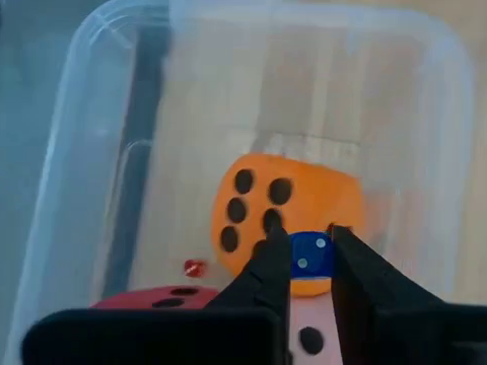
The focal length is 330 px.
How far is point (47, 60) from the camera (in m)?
1.353
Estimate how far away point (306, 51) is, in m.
0.303
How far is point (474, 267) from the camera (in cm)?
26.7
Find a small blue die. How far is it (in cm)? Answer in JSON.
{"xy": [307, 252], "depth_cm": 9.4}
